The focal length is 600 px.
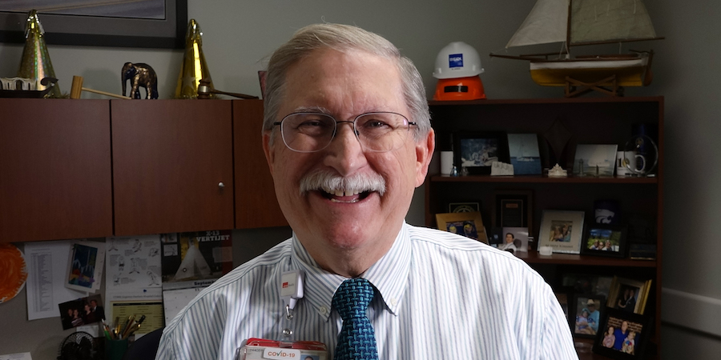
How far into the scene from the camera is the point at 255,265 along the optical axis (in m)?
1.10

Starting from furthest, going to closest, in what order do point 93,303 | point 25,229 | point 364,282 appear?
1. point 93,303
2. point 25,229
3. point 364,282

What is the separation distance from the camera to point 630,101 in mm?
2361

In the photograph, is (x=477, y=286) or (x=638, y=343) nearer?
(x=477, y=286)

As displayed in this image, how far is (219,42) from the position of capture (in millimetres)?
2594

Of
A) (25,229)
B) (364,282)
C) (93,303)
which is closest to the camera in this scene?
(364,282)

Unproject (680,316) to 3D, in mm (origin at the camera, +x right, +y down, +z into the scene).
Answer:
(1313, 561, 2477)

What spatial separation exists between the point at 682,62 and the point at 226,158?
1863mm

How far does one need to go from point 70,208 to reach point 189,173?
427 mm

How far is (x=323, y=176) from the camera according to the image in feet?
3.01

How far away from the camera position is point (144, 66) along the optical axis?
90.7 inches

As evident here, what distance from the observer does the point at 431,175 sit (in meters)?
2.60

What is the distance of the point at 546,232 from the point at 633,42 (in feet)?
2.98

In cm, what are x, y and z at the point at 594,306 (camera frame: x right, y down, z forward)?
(97, 52, 251)

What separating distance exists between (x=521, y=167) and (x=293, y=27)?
1194 millimetres

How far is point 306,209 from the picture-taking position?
941mm

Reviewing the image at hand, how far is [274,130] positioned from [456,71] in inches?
66.4

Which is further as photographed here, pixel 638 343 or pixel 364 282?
pixel 638 343

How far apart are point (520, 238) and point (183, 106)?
5.12ft

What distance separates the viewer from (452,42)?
9.36 feet

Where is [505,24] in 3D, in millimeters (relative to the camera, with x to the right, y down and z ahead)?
(688, -742, 2873)

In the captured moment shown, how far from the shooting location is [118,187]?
7.21ft

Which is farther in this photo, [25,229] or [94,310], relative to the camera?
[94,310]
